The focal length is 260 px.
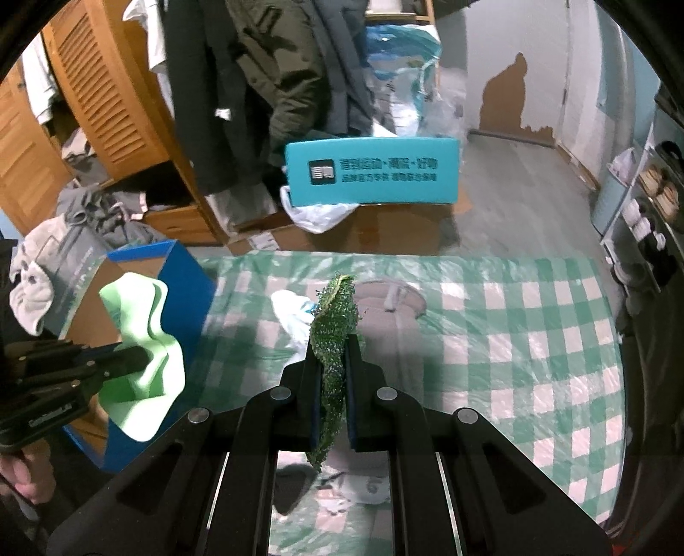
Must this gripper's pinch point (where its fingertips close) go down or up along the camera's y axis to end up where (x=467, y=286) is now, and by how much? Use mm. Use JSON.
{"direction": "up", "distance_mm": 23}

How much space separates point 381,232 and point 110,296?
1.793ft

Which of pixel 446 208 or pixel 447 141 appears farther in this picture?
pixel 446 208

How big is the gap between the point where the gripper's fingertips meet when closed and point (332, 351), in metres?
0.03

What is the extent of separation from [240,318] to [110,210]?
96.5 centimetres

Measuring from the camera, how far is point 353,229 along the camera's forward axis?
600mm

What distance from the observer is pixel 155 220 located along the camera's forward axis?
91.5 centimetres

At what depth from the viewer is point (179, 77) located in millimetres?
398

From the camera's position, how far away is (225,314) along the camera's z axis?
343 millimetres

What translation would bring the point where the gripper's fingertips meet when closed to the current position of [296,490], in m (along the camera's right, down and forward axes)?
(-0.033, 0.166, 0.059)

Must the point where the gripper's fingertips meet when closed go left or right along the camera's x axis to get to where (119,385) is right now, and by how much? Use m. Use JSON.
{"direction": "left", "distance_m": 0.157}

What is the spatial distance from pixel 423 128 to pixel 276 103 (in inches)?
13.08

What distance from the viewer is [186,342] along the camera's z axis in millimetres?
312

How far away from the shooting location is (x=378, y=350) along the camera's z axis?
0.26 m

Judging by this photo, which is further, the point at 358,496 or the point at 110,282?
the point at 110,282

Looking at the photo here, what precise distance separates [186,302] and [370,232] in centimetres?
42.6

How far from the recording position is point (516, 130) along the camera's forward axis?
1.12 m

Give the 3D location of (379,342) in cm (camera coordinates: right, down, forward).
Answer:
(5.0, 6.8, 26.2)

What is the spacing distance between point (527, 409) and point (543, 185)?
1222mm

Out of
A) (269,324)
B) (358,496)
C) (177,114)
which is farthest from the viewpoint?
(177,114)

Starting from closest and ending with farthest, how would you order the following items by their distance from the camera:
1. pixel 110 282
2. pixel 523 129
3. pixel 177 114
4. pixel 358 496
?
pixel 358 496
pixel 110 282
pixel 177 114
pixel 523 129

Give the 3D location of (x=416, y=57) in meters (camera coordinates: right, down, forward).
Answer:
(0.162, -0.415, 0.350)

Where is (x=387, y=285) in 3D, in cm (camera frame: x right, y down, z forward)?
(6.0, 0.9, 27.6)

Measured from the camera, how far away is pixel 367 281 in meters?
0.29

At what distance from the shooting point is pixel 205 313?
1.184 feet

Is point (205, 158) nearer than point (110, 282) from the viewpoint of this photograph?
No

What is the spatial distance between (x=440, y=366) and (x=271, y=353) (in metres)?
0.21
